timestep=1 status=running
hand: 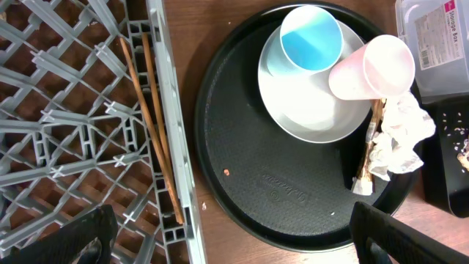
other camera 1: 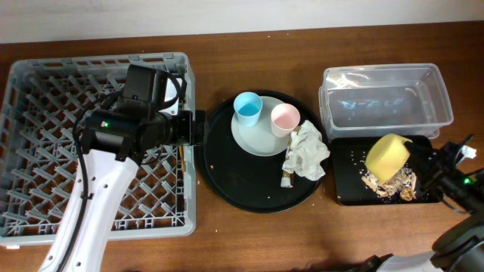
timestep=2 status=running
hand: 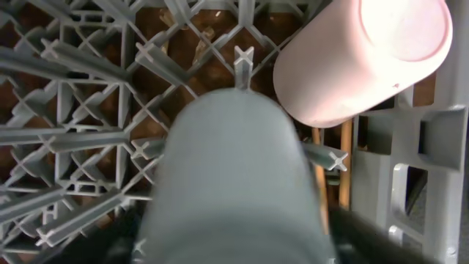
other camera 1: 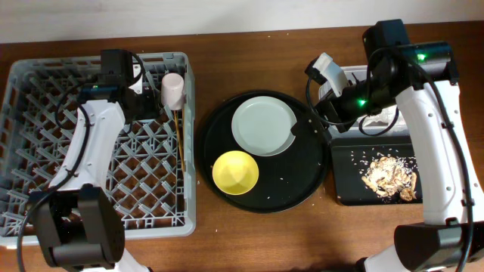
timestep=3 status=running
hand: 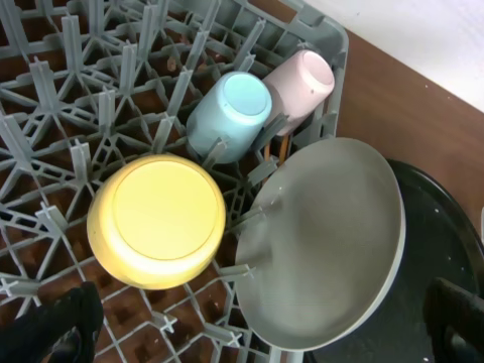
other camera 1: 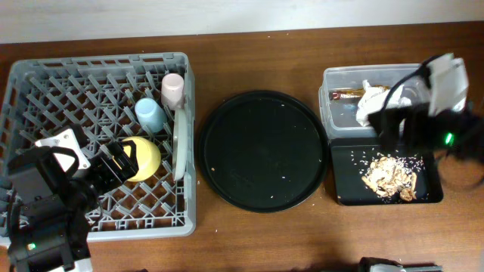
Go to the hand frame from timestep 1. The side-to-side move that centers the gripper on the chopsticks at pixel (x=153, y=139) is 10.0 centimeters left.
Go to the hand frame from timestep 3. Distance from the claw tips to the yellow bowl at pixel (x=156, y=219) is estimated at 17.9 centimeters.
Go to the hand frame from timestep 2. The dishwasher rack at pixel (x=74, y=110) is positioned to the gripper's left.
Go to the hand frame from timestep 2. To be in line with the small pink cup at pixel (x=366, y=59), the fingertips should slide 6.2 centimeters right.
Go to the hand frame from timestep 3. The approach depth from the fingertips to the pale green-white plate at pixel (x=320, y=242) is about 16.8 centimeters.
